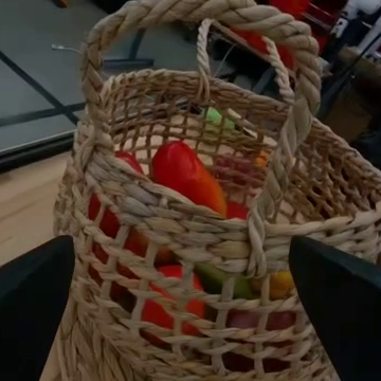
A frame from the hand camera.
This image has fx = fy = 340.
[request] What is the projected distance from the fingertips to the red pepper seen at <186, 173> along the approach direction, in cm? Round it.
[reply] 25 cm
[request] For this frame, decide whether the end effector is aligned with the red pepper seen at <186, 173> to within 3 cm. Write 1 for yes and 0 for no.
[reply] 0
